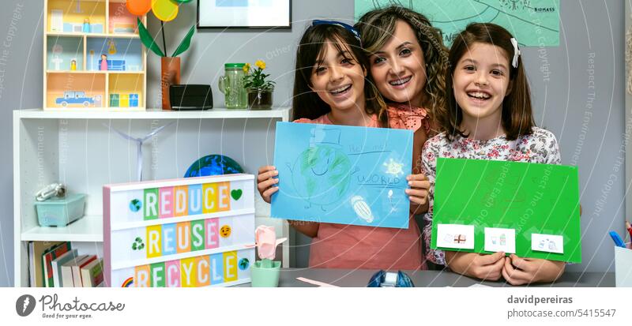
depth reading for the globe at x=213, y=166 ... 2.70 meters.
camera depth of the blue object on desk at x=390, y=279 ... 2.09 meters.
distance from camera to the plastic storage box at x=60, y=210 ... 2.71 meters.
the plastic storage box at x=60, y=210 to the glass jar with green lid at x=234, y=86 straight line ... 0.60 meters.
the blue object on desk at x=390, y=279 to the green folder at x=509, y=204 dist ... 0.35 meters.
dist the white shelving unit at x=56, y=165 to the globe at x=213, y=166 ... 0.51 meters.
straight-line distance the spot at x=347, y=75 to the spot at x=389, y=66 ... 0.19 meters.
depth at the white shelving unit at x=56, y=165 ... 2.86 meters.
